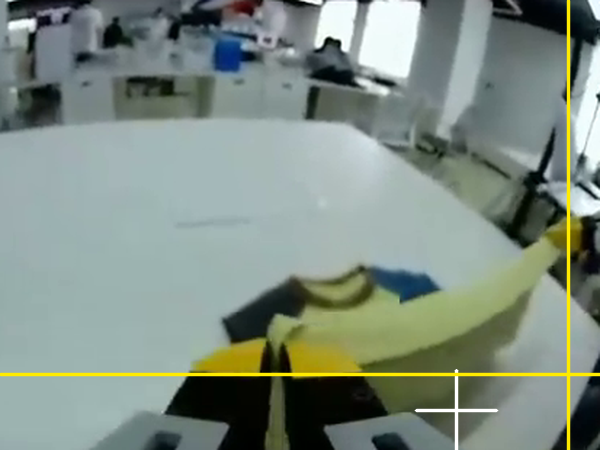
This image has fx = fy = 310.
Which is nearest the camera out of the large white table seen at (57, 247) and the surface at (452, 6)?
Looks like the large white table seen at (57, 247).

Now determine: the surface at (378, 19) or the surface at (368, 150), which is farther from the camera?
The farther one is the surface at (378, 19).

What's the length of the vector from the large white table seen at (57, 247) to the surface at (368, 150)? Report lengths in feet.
3.1ft or so.

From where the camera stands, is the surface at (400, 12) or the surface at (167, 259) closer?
Closer: the surface at (167, 259)

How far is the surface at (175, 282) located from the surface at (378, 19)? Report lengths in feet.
That's roughly 19.9ft.

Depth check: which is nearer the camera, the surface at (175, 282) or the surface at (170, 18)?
The surface at (175, 282).

